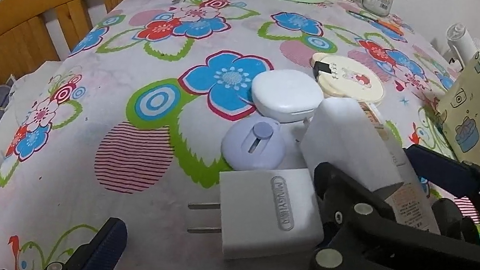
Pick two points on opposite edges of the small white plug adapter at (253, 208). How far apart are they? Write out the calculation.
Real span ≈ 4.1 cm
Endpoints: (251, 170), (256, 258)
Span in pixels = sqrt((256 - 251)^2 + (258 - 170)^2) = 88 px
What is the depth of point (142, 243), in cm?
11.1
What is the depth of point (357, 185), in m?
0.08
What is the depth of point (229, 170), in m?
0.14
